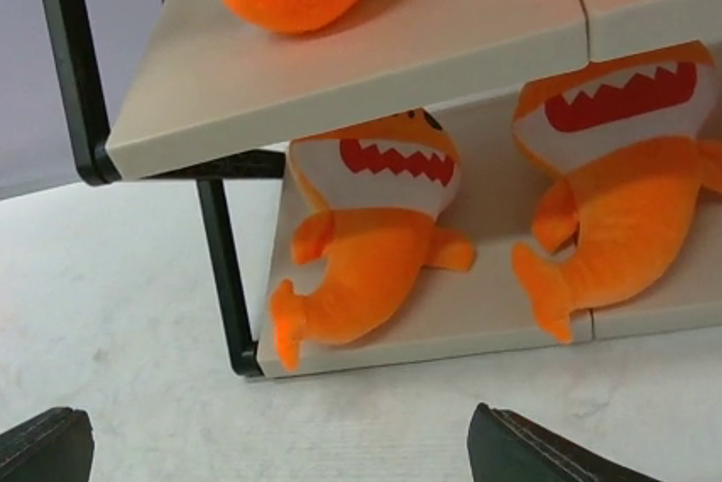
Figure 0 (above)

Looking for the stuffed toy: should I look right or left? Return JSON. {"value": "right"}
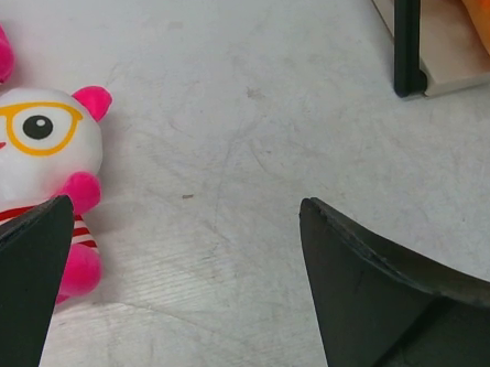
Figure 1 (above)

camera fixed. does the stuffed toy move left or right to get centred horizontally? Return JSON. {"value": "right"}
